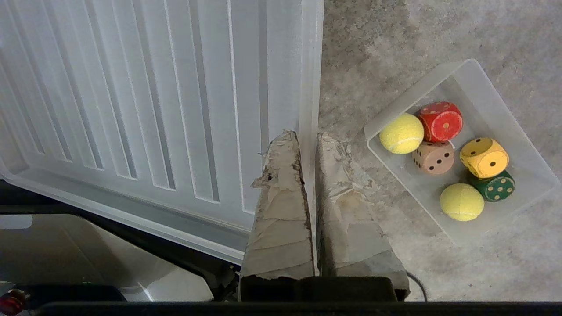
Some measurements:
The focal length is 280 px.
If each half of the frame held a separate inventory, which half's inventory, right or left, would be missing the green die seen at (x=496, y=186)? left
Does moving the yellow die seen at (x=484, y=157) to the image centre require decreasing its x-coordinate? yes
